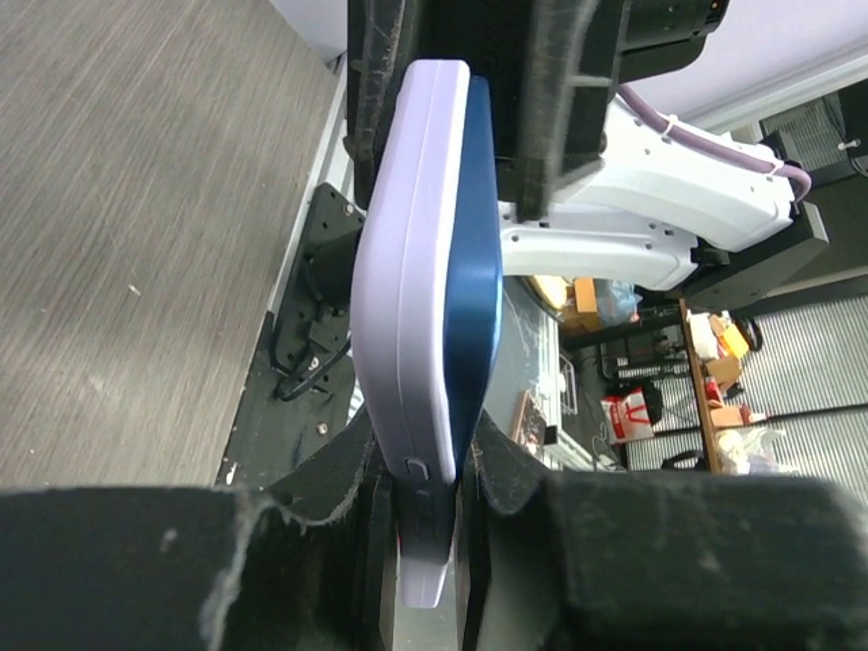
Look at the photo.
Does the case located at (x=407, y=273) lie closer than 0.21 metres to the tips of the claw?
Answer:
Yes
